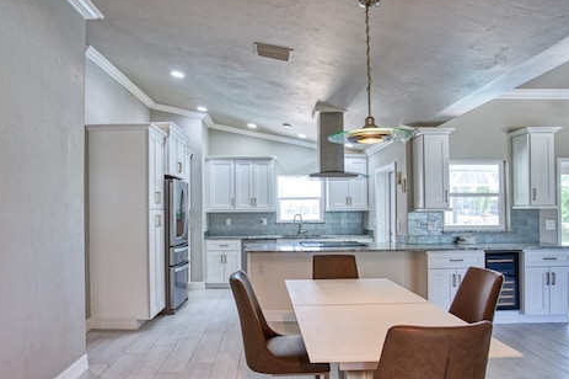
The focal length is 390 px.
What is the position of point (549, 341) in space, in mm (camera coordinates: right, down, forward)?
(2650, 1525, 3951)

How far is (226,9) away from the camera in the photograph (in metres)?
2.82

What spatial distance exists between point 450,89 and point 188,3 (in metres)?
2.38

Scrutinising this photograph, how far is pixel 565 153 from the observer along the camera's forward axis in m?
5.37

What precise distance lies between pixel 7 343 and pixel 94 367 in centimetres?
117

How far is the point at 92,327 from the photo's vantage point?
418 centimetres

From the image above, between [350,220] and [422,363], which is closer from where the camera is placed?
[422,363]

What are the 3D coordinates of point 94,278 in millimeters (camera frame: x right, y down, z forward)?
(-2133, 997, 4210)

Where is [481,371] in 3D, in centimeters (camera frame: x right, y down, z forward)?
(71, 66, 141)

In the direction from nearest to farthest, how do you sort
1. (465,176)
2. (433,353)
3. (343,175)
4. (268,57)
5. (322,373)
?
1. (433,353)
2. (322,373)
3. (268,57)
4. (343,175)
5. (465,176)

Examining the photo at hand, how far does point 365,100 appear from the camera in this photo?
428 centimetres

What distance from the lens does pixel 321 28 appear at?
2.86 m

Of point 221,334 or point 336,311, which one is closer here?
point 336,311

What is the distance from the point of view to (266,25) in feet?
9.69

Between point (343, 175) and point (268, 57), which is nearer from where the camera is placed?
point (268, 57)

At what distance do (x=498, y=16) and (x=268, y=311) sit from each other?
356cm

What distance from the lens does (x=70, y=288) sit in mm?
2884

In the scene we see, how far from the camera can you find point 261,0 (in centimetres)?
262

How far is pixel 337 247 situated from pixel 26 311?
3.15 m

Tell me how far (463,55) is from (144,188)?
10.8ft

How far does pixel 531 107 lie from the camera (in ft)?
17.6

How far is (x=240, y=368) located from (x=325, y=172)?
2.26 metres

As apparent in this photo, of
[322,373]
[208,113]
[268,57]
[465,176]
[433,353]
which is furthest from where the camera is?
[208,113]
